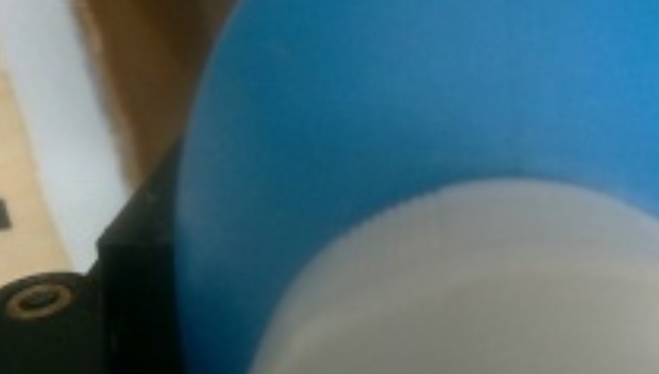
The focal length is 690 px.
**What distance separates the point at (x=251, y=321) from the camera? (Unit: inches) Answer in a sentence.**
I'd estimate 3.2 inches.

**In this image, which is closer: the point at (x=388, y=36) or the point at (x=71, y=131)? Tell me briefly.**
The point at (x=388, y=36), it seems.

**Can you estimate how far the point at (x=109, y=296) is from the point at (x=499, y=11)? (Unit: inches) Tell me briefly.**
Looks like 2.4 inches.

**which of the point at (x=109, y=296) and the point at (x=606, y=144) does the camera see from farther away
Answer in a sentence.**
The point at (x=109, y=296), it's more distant.

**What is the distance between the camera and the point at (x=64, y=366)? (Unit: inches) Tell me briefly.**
3.1 inches, roughly.

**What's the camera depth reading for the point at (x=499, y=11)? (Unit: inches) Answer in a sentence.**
The depth is 3.0 inches.

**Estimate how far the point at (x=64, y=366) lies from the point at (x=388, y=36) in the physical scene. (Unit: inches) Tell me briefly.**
2.0 inches or so.

